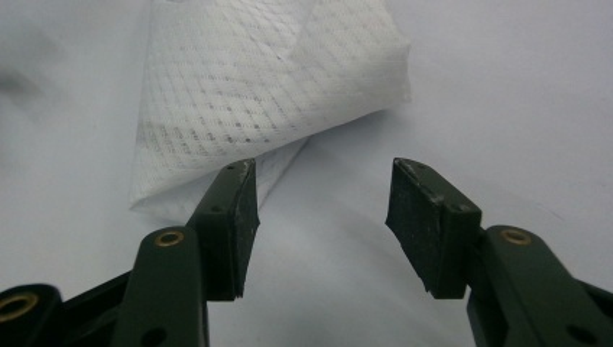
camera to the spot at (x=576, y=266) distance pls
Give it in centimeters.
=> I'd say 11.9 centimeters.
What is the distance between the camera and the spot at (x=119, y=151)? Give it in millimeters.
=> Maybe 191 millimeters.
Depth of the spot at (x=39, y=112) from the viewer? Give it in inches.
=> Approximately 8.7 inches.
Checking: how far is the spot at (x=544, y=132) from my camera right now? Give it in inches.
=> Somewhere near 5.7 inches.
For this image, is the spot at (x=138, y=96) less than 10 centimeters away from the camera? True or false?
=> False.
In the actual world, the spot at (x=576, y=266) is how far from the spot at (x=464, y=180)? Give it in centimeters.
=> Around 5.1 centimeters.
